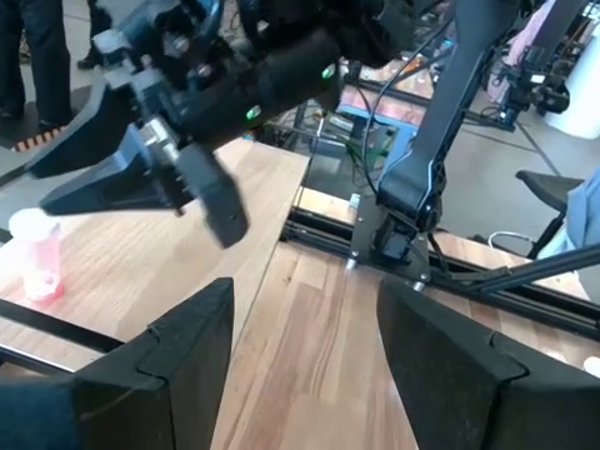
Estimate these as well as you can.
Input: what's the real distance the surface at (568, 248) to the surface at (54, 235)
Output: 208.1 cm
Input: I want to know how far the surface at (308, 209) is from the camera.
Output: 73.7 cm
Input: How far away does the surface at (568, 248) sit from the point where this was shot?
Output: 184.1 cm
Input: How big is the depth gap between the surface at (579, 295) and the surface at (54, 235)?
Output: 45.4 cm
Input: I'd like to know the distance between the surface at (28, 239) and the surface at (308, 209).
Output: 53.3 cm
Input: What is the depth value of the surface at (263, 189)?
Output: 46.4 cm
